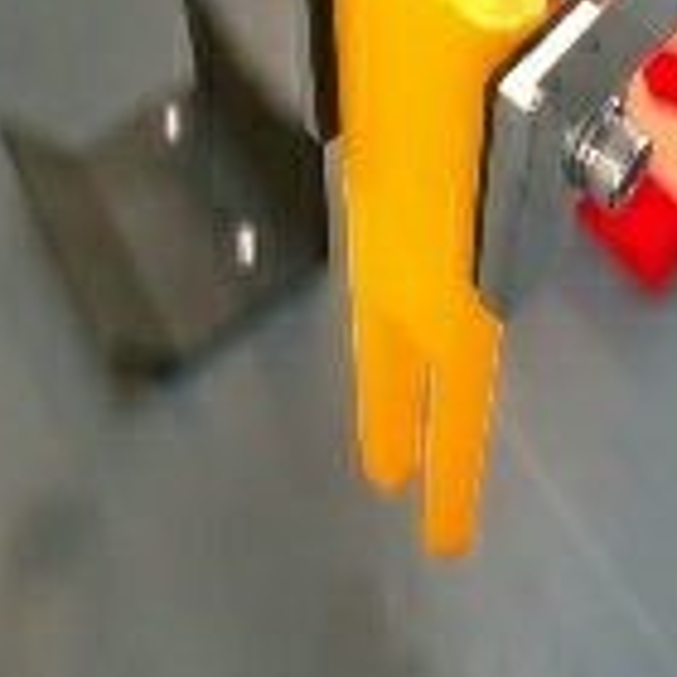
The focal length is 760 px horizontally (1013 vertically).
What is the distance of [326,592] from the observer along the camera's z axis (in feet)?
0.969

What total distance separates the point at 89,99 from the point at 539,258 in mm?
347

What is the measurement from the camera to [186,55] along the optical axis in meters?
0.431

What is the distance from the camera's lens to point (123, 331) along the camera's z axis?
1.034 ft

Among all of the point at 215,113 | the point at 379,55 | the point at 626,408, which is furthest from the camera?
the point at 215,113

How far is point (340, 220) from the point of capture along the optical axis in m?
0.377

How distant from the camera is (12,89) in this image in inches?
16.72

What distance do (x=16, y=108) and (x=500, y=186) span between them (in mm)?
365

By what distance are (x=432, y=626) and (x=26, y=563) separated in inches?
6.32

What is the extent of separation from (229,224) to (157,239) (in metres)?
0.034

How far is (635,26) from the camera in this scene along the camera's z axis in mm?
100

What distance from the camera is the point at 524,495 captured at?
309 mm

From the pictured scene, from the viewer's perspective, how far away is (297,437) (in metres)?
0.325

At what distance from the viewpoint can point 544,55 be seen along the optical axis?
108 millimetres

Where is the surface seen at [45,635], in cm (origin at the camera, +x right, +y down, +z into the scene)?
(-11.0, 8.4, 29.3)

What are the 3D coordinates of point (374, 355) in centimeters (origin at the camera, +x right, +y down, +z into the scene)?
(1.0, 0.3, 19.5)

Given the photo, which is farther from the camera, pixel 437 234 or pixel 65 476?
pixel 65 476

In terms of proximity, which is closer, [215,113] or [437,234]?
[437,234]

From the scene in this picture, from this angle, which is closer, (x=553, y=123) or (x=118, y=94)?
(x=553, y=123)

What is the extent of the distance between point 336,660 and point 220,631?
0.148 ft

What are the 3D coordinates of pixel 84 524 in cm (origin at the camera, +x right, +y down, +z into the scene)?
(-10.2, 5.6, 31.2)

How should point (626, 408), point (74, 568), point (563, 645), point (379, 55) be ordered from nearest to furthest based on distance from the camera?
point (379, 55) < point (563, 645) < point (74, 568) < point (626, 408)
